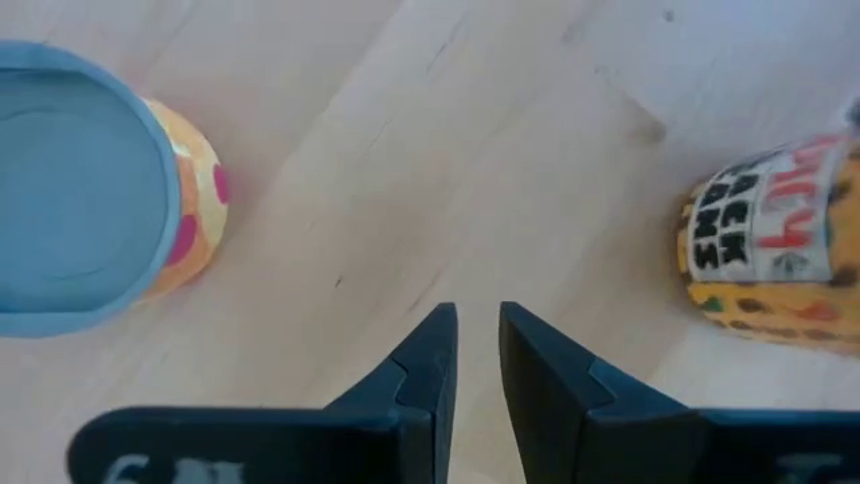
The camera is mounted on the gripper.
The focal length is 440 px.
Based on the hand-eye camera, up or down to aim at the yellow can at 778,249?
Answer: up
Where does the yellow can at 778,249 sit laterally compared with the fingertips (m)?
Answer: 0.074 right
